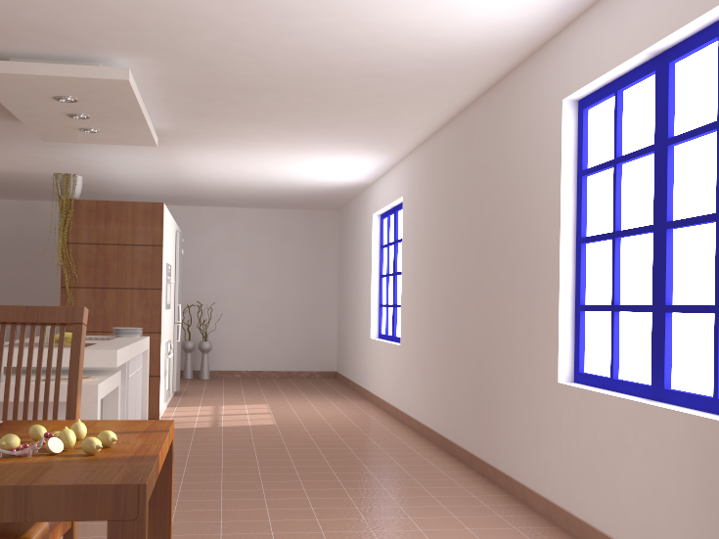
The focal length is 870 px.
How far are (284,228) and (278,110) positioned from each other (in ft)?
21.5

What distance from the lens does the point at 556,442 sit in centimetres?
437

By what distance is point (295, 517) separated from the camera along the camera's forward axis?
4346 mm

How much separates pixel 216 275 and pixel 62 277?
4.91 m

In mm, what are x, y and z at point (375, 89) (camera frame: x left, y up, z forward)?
(-103, 1178, 5723)

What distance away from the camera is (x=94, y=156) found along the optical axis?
8507mm

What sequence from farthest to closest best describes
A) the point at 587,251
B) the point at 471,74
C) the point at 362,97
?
the point at 362,97
the point at 471,74
the point at 587,251

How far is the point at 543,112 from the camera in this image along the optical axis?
469 cm

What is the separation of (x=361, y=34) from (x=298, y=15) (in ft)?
1.38

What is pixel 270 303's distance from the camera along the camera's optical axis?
1281 centimetres

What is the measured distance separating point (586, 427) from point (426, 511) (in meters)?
1.04

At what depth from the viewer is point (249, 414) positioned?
27.7 ft

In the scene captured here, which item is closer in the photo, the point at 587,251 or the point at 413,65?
the point at 587,251

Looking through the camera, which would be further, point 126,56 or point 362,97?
point 362,97

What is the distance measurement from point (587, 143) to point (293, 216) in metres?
8.80

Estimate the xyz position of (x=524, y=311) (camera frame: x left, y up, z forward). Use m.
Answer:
(-0.93, -0.24, 4.88)

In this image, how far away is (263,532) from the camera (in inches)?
160

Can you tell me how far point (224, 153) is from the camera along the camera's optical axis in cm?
821

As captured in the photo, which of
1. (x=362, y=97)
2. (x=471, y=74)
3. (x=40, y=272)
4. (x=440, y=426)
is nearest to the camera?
(x=471, y=74)

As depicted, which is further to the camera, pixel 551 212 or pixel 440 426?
pixel 440 426

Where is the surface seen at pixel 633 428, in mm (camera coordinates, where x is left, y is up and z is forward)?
(-1126, -656, 3551)

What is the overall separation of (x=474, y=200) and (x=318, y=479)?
214 centimetres

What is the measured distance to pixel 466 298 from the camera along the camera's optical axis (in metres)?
6.08
